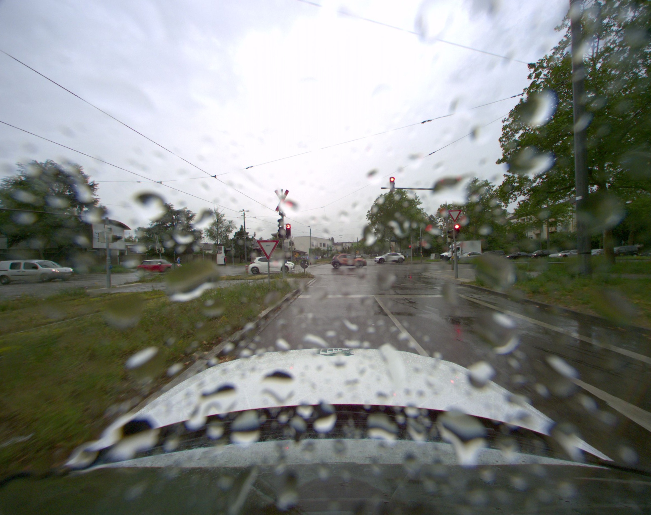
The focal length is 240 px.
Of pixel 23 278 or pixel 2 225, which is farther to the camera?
pixel 2 225

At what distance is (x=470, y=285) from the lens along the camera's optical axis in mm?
11030

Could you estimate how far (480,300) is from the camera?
787cm

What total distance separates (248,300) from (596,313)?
8633 millimetres

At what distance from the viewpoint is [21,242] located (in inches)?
1628

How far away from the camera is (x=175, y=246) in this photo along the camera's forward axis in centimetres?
4908

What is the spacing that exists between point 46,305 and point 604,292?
1712cm

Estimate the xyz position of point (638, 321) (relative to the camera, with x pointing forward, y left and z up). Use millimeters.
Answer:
(4889, -6198, -1298)

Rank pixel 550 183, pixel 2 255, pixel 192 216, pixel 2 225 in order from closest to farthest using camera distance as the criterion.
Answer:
1. pixel 550 183
2. pixel 2 225
3. pixel 2 255
4. pixel 192 216

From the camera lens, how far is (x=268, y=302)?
280 inches

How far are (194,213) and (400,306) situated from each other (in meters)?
86.3

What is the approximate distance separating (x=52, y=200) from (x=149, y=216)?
39.3 metres

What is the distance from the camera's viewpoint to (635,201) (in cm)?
4071

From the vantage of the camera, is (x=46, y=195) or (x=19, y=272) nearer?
(x=19, y=272)

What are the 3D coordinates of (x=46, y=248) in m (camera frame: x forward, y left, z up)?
(39.58, 46.07, 1.26)

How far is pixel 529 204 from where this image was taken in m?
19.4

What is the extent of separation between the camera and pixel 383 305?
7.16 meters

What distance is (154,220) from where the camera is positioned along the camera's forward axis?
72899 millimetres

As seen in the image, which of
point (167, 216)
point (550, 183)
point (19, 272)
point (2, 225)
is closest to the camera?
point (550, 183)

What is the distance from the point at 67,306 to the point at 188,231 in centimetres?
7871

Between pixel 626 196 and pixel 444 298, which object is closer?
pixel 444 298

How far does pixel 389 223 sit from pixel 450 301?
47077mm

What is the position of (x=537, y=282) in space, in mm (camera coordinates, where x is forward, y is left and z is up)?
(8146, -6923, -880)
